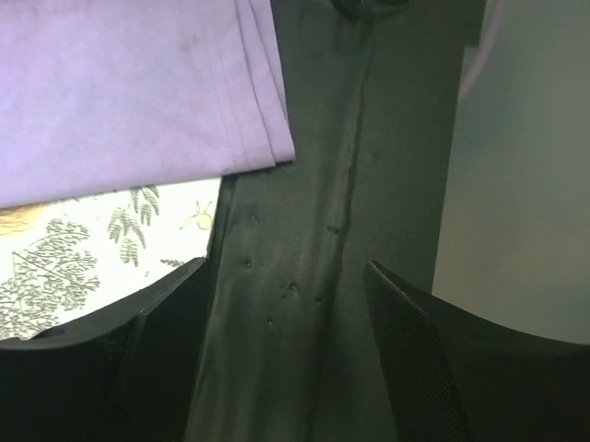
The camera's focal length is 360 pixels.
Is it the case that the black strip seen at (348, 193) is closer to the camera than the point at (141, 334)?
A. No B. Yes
A
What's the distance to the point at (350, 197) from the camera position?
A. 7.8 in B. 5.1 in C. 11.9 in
A
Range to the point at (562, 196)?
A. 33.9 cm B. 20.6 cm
B
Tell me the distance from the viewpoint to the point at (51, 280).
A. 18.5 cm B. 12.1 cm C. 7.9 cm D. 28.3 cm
A
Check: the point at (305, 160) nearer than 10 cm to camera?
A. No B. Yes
A
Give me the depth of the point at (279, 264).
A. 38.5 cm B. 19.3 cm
B
